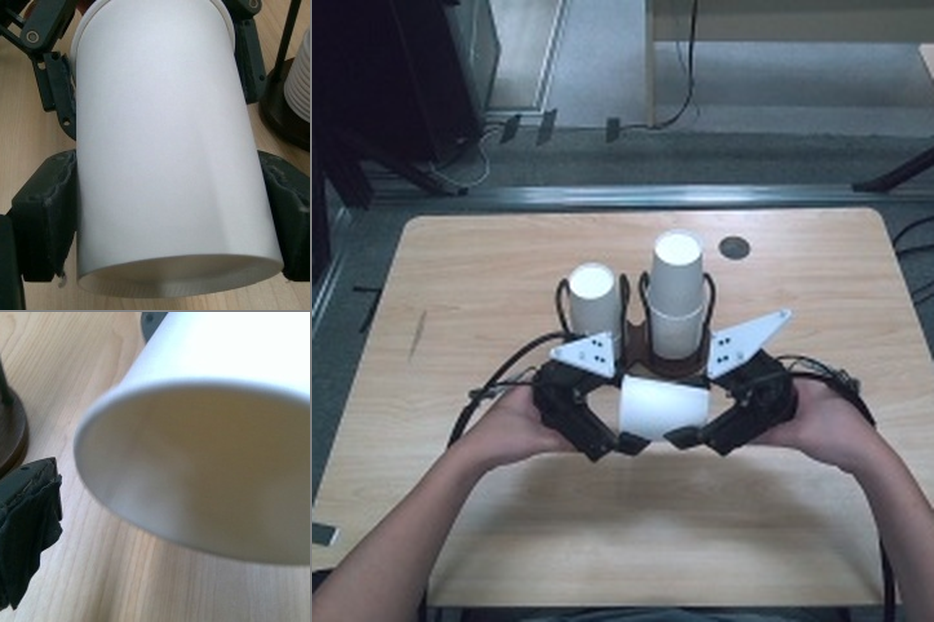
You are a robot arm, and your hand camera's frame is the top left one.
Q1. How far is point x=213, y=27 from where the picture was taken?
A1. Depth: 0.088m.

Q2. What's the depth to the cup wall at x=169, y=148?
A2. Depth: 0.067m.

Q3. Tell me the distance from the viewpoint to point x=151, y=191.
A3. I'd estimate 0.064m.

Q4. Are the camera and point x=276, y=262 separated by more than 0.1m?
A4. No

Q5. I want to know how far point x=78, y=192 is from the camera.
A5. About 0.078m.

